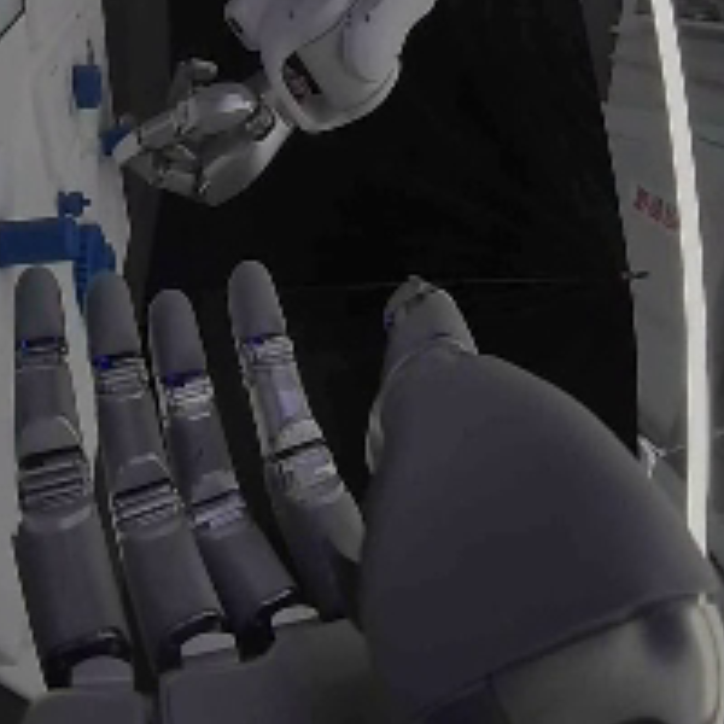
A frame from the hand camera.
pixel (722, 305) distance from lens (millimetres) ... 1911
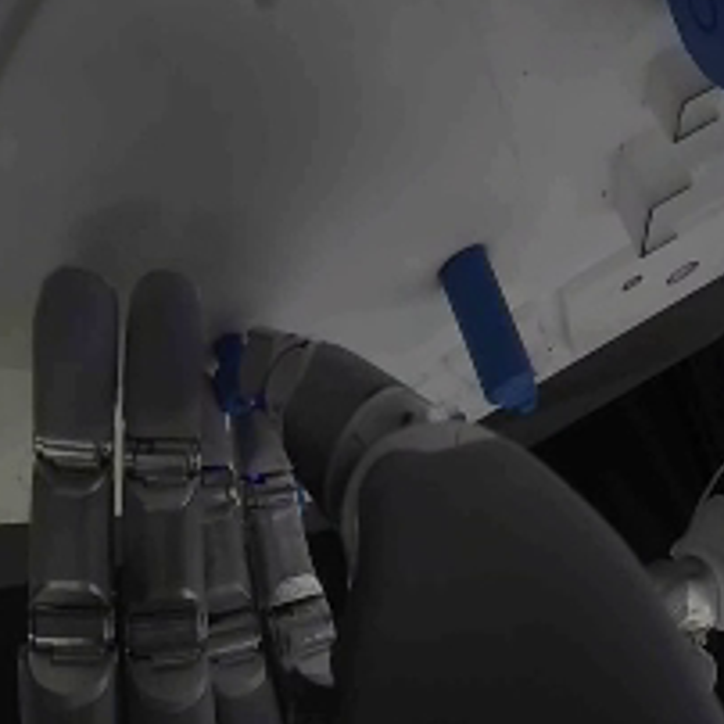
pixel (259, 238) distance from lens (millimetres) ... 106
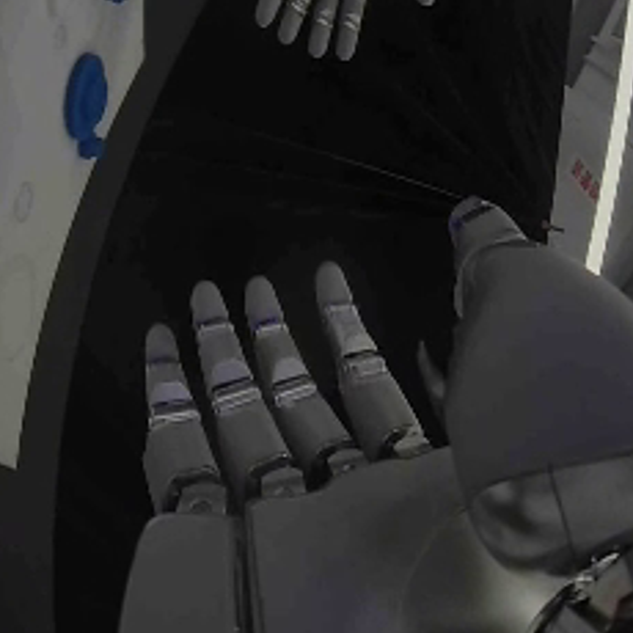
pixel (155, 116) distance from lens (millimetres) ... 612
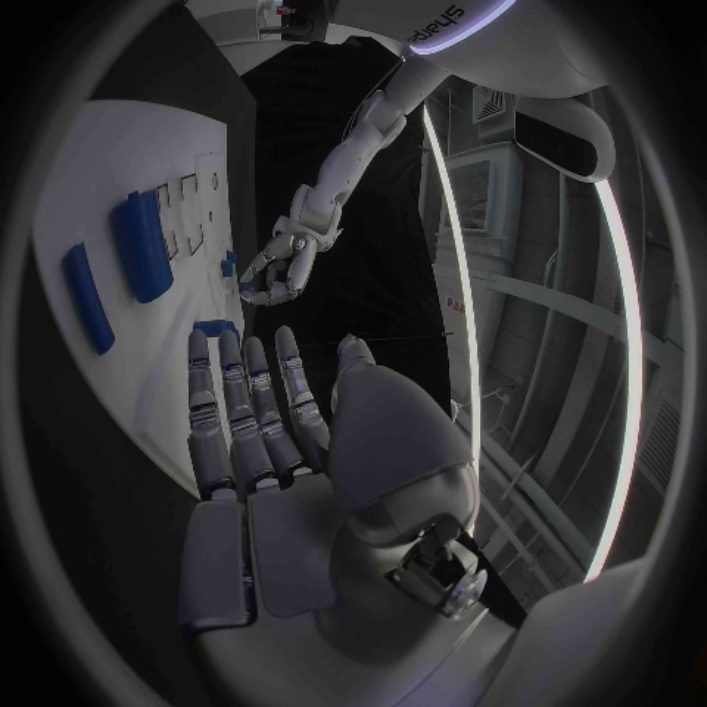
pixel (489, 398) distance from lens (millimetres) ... 2169
